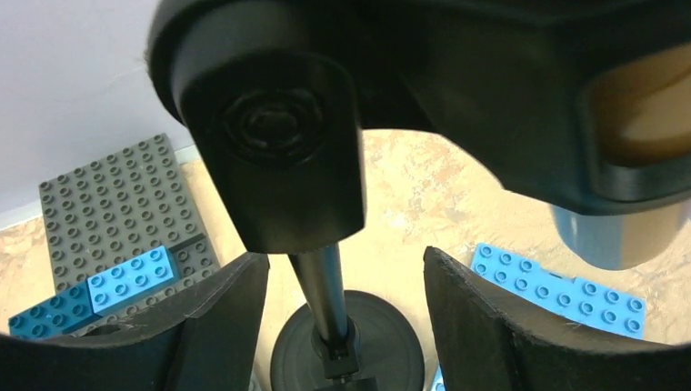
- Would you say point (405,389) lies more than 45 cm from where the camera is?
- no
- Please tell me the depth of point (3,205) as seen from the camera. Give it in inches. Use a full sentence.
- Point (3,205) lies at roughly 15.2 in from the camera.
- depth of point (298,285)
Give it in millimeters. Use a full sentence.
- From where the picture was taken, point (298,285) is about 332 mm away.
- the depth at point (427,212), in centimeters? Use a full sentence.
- In camera coordinates, point (427,212) has a depth of 36.0 cm.
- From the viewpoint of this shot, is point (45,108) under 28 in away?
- yes
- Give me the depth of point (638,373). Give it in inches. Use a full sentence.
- The depth of point (638,373) is 1.7 in.
